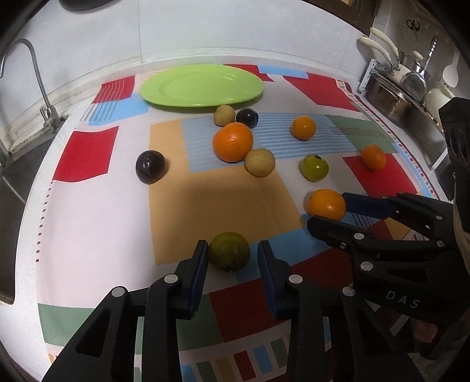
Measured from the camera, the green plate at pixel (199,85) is 27 centimeters away.
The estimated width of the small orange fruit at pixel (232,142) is 4 centimeters.
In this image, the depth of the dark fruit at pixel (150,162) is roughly 14 centimeters.
